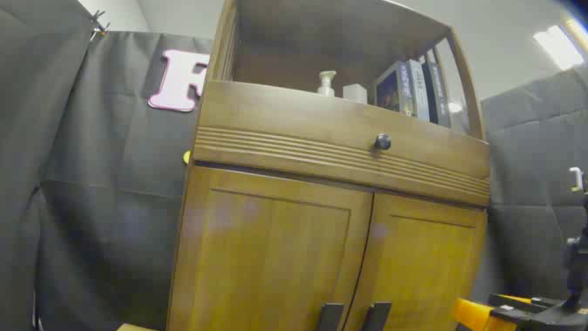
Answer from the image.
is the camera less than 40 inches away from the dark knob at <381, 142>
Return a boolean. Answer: True
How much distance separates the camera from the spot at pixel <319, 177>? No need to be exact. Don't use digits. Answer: Nineteen inches.
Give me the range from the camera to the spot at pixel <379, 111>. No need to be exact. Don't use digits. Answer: Twenty-one inches.
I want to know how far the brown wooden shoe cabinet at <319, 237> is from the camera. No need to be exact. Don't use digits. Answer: Eighteen inches.
